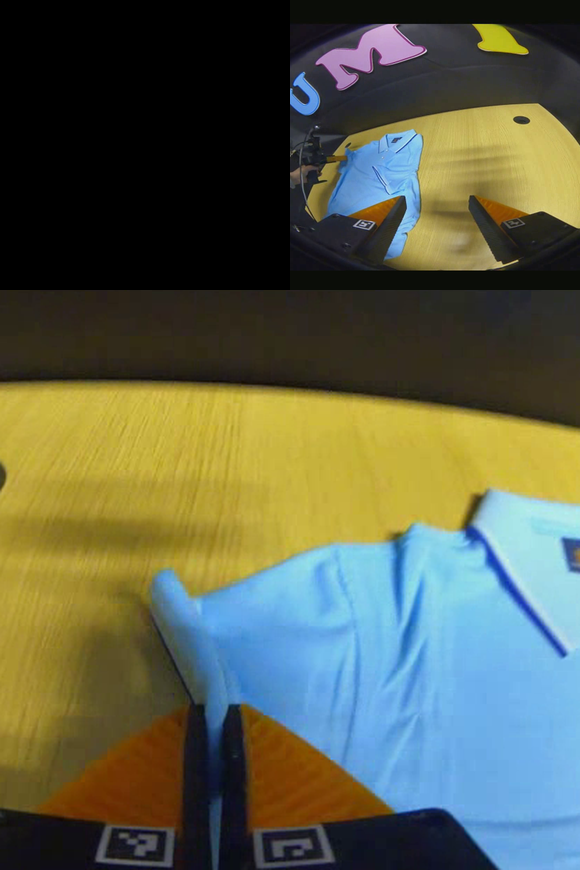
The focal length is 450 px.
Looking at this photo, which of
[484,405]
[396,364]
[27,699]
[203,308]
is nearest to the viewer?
[27,699]

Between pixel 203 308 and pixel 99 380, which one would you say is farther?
pixel 99 380

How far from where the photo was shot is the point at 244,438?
0.286 meters

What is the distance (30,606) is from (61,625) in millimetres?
21

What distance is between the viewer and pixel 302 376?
300 millimetres

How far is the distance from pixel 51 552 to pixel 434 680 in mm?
200

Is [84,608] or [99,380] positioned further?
[99,380]

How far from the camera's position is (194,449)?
27.2cm

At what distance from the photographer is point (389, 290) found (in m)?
0.212

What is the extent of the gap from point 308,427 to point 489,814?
290mm

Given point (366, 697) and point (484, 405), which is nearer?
point (366, 697)

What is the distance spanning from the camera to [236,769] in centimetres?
10.6

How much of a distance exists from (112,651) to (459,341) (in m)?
0.304

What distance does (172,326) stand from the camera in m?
0.240

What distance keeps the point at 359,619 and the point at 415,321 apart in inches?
8.40

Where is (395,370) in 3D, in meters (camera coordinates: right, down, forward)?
(0.083, -0.170, 0.293)

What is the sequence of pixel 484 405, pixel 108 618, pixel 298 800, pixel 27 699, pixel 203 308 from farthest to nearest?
pixel 484 405, pixel 203 308, pixel 108 618, pixel 27 699, pixel 298 800

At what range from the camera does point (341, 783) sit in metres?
0.101

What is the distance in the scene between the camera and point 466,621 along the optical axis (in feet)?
0.701

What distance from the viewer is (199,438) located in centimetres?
28.0

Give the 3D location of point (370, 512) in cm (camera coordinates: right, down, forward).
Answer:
(4.8, -4.4, 26.0)

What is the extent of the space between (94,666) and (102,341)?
242mm

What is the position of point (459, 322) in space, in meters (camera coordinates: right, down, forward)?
(0.120, -0.183, 0.236)
